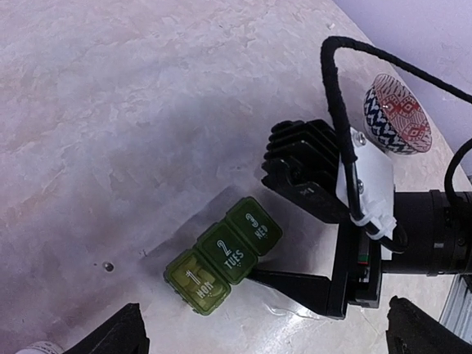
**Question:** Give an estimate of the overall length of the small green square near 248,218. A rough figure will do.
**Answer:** That's around 4 cm.

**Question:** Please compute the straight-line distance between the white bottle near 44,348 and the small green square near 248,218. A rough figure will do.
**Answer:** Straight line: 17 cm.

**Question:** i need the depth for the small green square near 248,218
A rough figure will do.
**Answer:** 21 cm from the camera.

